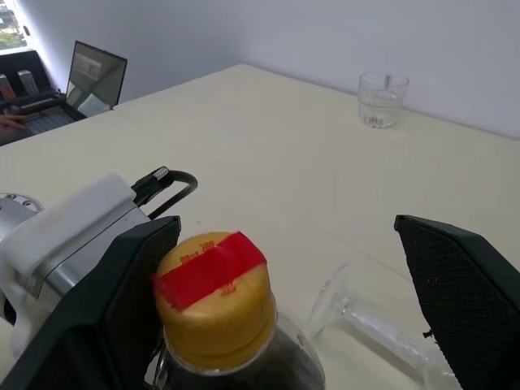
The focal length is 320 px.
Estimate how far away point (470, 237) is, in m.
0.074
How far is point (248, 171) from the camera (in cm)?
47.1
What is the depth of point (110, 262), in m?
0.067
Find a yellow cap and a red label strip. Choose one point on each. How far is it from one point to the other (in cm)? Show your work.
Yellow cap: at (217, 333), depth ≈ 6.7 cm
Red label strip: at (221, 264), depth ≈ 7.7 cm
Offset across the image ≈ 1.2 cm
Depth offset = 7.7 − 6.7 = 1.0 cm
Total distance = √(offset across the image² + depth offset²) = √(1.2² + 1.0²) = 1.6 cm
